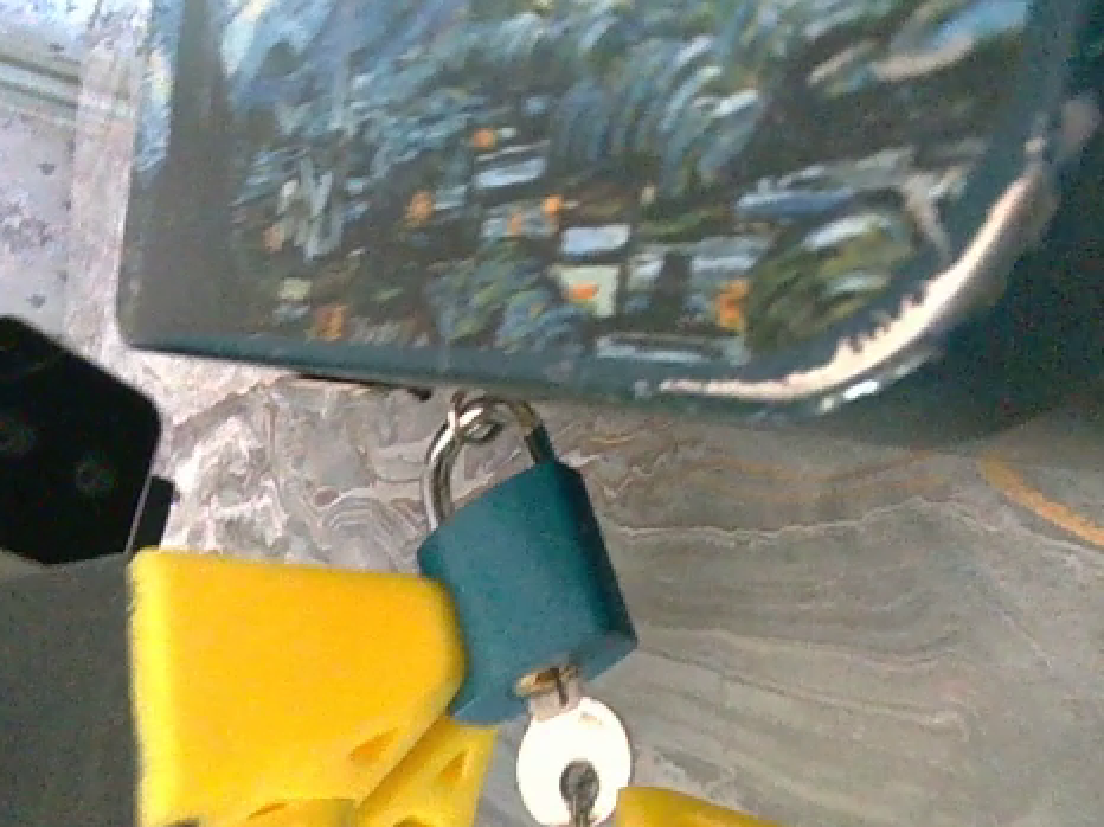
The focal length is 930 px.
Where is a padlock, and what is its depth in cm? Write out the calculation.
Location: (529, 586)
Opposite edges: (433, 577), (595, 523)
Size in the image = √((595 - 433)² + (577 - 523)²) = 171 px
Real size ≈ 2.1 cm
Depth = focal length · real size / size in the image = 930 · 2.1 / 171 = 11.4 cm
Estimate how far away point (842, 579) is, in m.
0.127
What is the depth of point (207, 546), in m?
0.354
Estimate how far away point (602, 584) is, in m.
0.106
